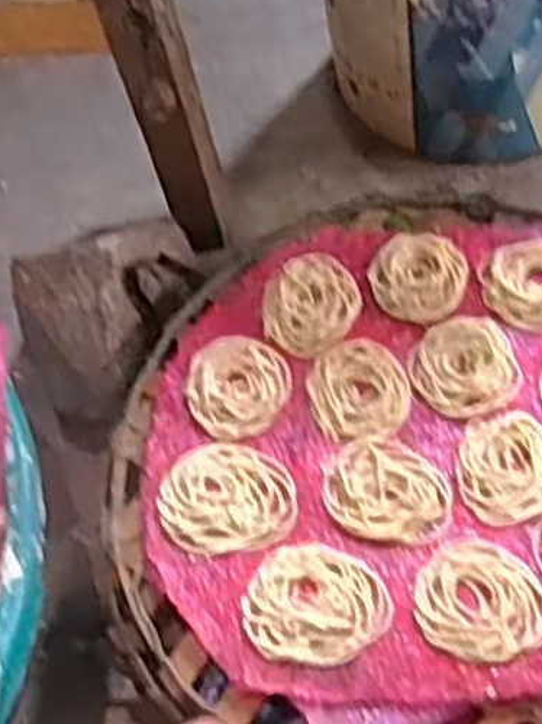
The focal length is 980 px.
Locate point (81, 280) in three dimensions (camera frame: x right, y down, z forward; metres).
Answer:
(-0.135, -0.059, 0.718)

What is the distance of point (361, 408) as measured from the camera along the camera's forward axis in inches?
25.35

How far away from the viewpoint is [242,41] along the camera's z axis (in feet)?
3.347

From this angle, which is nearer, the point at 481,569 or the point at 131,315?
the point at 481,569

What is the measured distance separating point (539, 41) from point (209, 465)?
428 millimetres

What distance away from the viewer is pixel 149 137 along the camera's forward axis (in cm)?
77.4

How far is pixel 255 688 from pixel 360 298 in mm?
273

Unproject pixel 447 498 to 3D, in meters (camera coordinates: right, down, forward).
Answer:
(0.107, 0.082, 0.600)

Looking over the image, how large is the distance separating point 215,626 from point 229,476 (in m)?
0.094

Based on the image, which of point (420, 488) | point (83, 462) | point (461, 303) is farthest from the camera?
point (83, 462)

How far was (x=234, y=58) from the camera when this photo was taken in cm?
101.0

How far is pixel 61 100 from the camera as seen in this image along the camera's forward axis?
3.340 feet

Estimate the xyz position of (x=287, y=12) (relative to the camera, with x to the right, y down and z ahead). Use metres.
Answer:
(0.017, -0.377, 1.033)

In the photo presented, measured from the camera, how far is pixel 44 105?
1.020 m

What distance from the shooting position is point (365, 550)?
1.932ft

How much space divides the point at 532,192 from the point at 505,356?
0.284 metres

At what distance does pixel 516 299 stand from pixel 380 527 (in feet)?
0.619

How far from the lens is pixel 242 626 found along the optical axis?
0.568 m

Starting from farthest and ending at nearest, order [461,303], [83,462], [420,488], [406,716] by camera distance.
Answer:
[83,462] > [461,303] > [420,488] > [406,716]

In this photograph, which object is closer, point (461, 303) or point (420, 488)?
point (420, 488)

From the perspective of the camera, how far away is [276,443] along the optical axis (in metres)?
0.640

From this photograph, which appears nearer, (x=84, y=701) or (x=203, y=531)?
(x=203, y=531)

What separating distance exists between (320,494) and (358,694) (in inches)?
4.72
